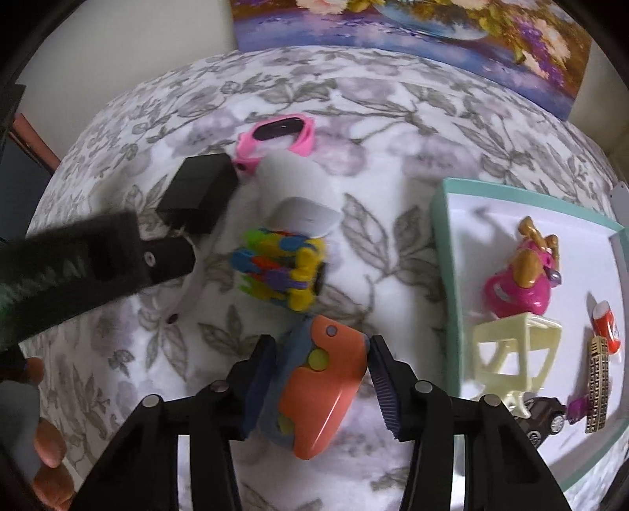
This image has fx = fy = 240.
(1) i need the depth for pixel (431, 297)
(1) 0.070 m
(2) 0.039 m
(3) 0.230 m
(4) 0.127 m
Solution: (4)
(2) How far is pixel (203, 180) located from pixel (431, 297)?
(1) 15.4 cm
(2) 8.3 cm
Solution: (1)
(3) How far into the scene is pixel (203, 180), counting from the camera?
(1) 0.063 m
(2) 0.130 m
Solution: (2)
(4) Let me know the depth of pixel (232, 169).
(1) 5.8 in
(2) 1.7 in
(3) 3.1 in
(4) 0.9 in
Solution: (1)
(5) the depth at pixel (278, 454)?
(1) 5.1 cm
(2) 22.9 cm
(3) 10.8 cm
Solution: (3)
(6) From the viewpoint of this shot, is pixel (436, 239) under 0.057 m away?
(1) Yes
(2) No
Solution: (2)
